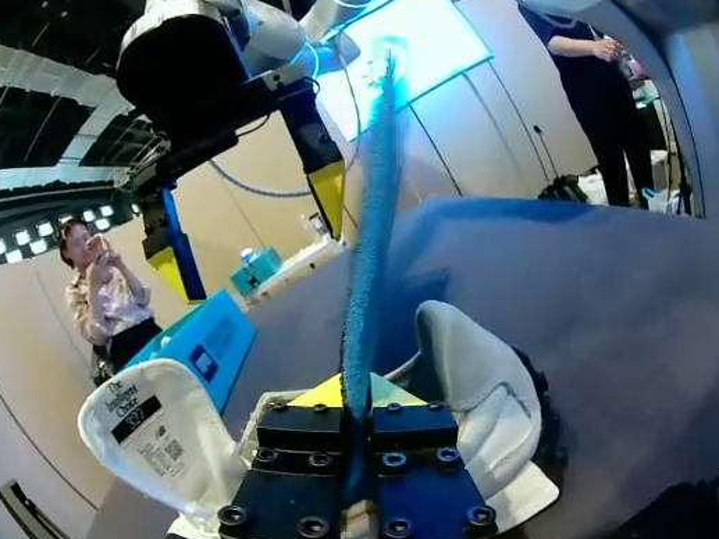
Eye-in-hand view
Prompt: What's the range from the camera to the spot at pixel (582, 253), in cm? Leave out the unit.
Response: 26.0

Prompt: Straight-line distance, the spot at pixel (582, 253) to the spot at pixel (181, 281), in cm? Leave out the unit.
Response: 36.6

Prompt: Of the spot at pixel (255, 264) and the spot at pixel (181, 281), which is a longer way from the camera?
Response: spot at pixel (255, 264)

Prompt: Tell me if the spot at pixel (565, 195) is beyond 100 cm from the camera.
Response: yes

